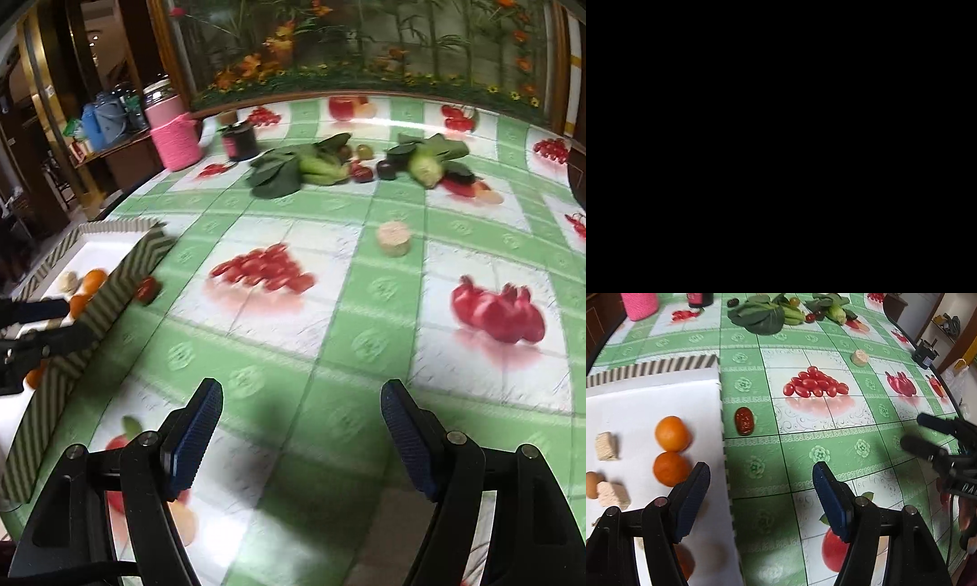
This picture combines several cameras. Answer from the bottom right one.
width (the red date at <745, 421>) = 1.9 centimetres
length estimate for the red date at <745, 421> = 2.9 centimetres
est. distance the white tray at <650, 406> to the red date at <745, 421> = 11.3 centimetres
